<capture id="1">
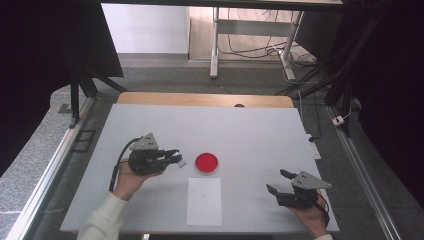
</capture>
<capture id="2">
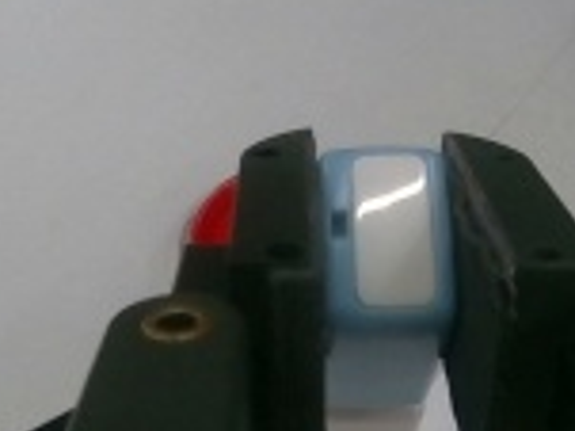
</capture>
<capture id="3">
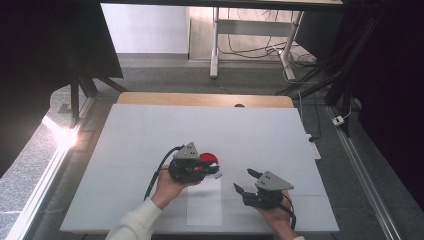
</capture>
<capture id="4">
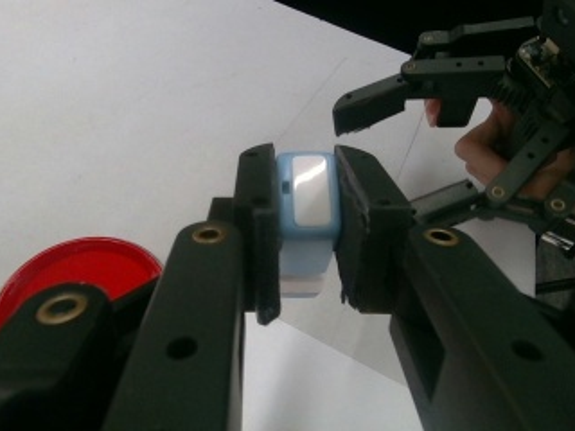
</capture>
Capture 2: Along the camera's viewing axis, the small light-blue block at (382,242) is 10.5 cm out.
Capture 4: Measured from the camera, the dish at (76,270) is 18.6 cm away.
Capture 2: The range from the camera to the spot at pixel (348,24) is 35.9 cm.
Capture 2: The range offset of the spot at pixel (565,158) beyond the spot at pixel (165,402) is 25.0 cm.
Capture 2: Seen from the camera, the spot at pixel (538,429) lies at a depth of 8.8 cm.
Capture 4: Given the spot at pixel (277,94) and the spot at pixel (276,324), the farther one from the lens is the spot at pixel (277,94).
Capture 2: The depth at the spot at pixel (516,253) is 8.5 cm.
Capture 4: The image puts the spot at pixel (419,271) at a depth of 7.3 cm.
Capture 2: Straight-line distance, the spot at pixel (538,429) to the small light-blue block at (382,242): 3.0 cm.
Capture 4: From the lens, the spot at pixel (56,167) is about 23.6 cm away.
